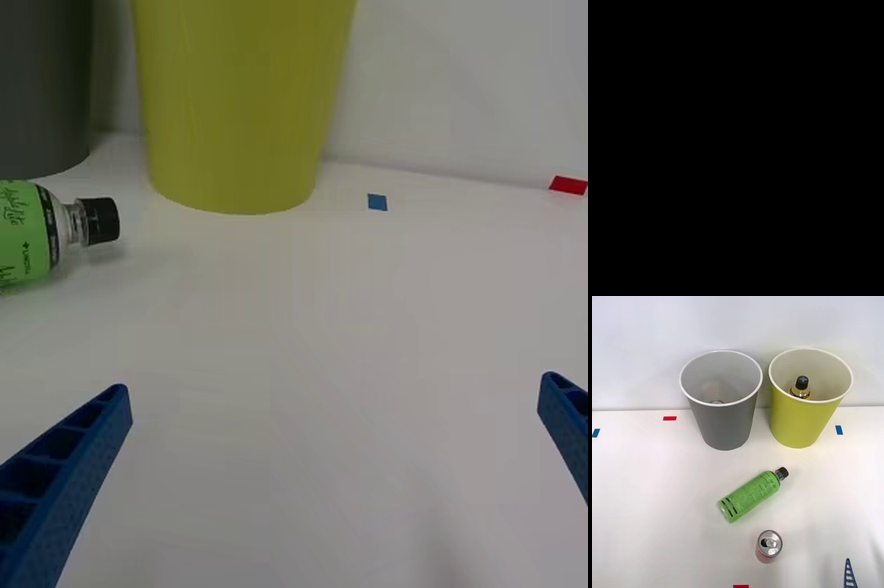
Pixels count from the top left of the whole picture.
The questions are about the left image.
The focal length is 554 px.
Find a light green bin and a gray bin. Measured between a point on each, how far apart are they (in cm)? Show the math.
Light green bin: pixel (243, 51), depth ≈ 40.6 cm
Gray bin: pixel (42, 24), depth ≈ 42.7 cm
Difference across the image ≈ 16.4 cm
Depth difference = 42.7 - 40.6 = 2.1 cm
Straight-line distance = √(difference across the image² + depth difference²) = √(16.4² + 2.1²) = 16.5 cm
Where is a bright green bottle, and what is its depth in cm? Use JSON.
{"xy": [42, 231], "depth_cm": 32.5}
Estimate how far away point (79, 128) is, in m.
0.511
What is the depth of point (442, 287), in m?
0.421
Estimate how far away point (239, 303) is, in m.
0.365
